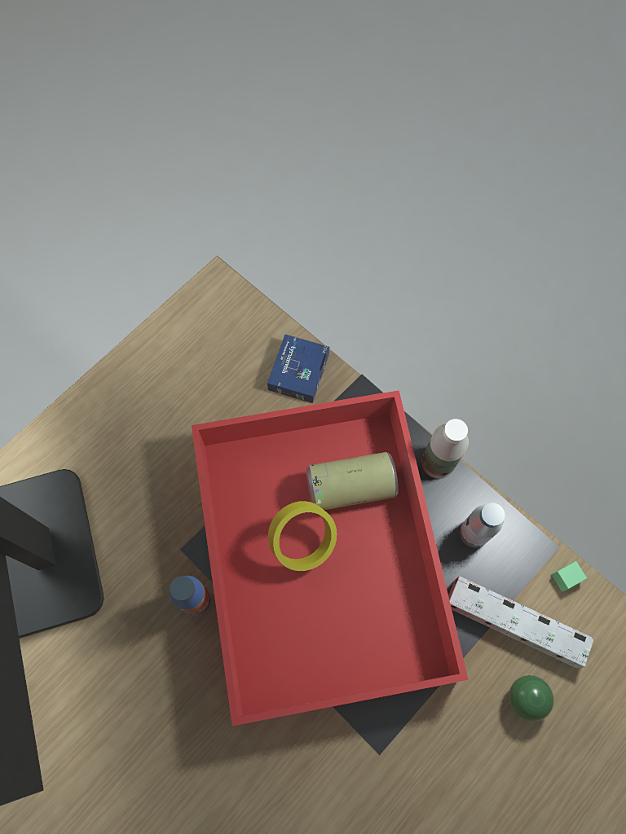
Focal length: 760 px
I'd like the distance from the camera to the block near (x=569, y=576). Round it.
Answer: The block near (x=569, y=576) has a depth from the camera of 105 centimeters.
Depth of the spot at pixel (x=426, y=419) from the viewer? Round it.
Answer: Relative to the camera, the spot at pixel (x=426, y=419) sits at a depth of 205 centimeters.
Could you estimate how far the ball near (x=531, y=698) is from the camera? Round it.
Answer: From the viewpoint of this photo, the ball near (x=531, y=698) is 97 centimeters away.
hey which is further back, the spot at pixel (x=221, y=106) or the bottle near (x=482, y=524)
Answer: Between the bottle near (x=482, y=524) and the spot at pixel (x=221, y=106), the one that lies farther from the camera is the spot at pixel (x=221, y=106).
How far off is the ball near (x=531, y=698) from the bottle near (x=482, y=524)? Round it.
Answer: distance from the bottle near (x=482, y=524) to the ball near (x=531, y=698) is roughly 23 centimeters
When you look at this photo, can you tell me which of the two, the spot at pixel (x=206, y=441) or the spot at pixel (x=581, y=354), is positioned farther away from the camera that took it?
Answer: Of the two, the spot at pixel (x=206, y=441) and the spot at pixel (x=581, y=354), the farther is the spot at pixel (x=581, y=354).
